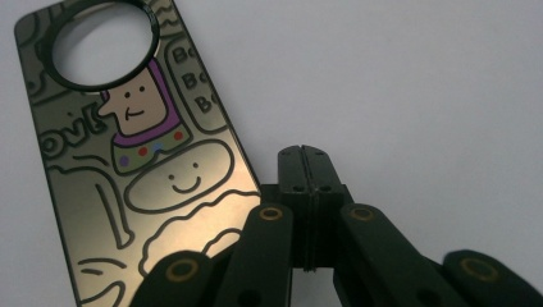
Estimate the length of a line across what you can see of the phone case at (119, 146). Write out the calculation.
True size ≈ 8.0 cm
Edges: (43, 165), (228, 121)
Size in pixels = √((228 - 43)² + (165 - 121)²) = 190 px
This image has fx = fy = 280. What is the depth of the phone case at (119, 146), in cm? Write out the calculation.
Distance = focal length · true size / size in pixels = 280 · 8.0 / 190 = 11.8 cm
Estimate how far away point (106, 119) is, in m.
0.12
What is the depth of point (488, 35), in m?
0.14
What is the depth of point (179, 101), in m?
0.12
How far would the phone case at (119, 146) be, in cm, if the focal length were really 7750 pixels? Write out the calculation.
Distance = focal length · true size / size in pixels = 7750 · 8.0 / 190 = 326.3 cm
